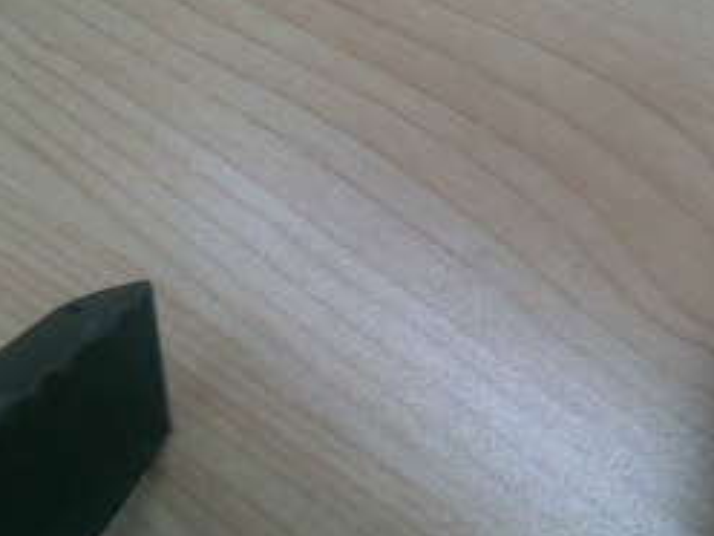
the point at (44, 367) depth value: 64 mm
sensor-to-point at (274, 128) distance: 123 mm
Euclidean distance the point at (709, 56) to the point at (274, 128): 90 mm
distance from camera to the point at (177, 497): 95 mm
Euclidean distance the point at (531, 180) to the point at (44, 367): 84 mm
